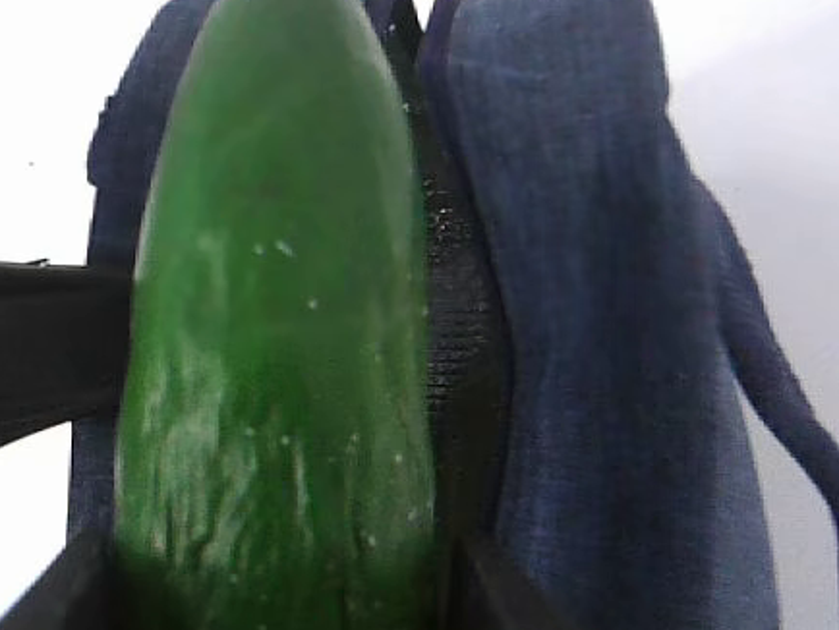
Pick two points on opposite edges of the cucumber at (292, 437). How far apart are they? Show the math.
True size ≈ 3.5 cm
Edges: (118, 450), (426, 428)
Size in pixels = √((426 - 118)² + (450 - 428)²) = 309 px
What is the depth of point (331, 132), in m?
0.11
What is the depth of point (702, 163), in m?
0.35
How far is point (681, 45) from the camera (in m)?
0.36
